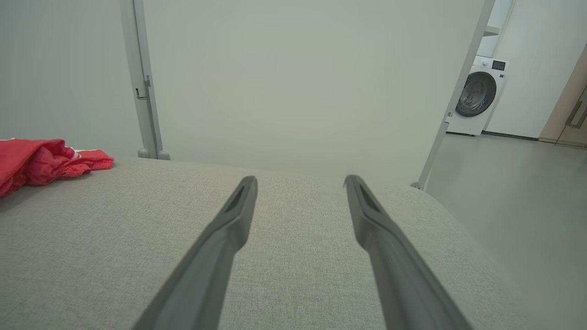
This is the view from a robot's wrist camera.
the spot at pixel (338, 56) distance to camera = 640 mm
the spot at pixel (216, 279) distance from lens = 63 mm
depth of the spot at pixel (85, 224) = 270 mm
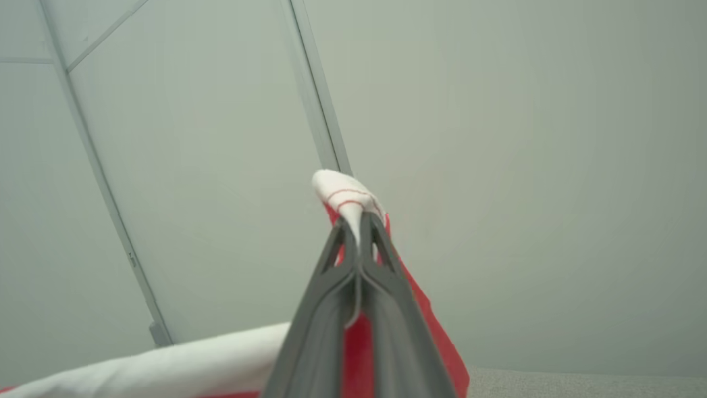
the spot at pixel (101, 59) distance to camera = 962 mm
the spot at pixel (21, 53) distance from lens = 868 mm
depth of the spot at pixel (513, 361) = 644 mm
